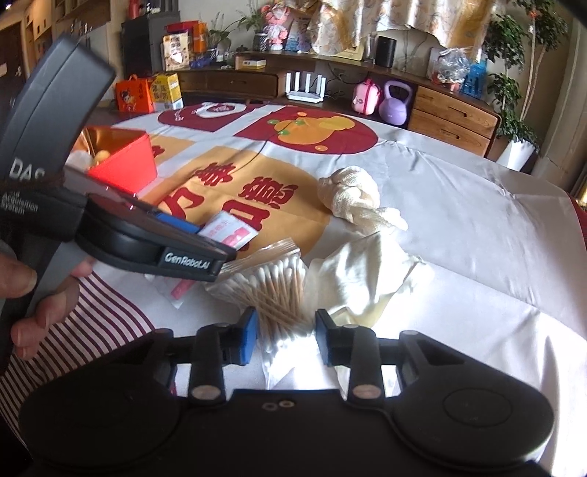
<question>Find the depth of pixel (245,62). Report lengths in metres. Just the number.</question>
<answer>1.519</answer>
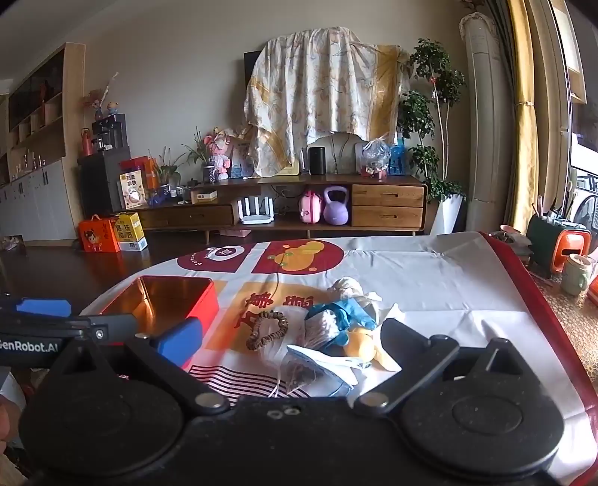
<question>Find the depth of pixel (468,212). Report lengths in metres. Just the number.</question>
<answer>1.764</answer>
